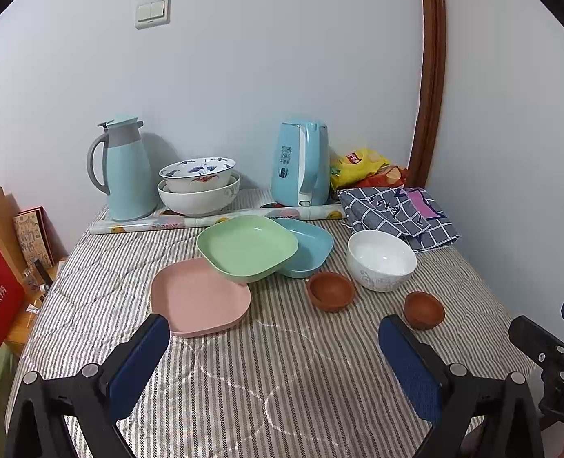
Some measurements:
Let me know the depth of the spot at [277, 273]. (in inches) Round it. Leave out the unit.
16
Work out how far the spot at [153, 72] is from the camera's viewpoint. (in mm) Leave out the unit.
493
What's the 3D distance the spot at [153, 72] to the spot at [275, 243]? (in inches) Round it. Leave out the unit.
21
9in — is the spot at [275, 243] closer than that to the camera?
no
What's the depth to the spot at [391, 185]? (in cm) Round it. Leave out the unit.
59
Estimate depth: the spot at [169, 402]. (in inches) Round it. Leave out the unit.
9
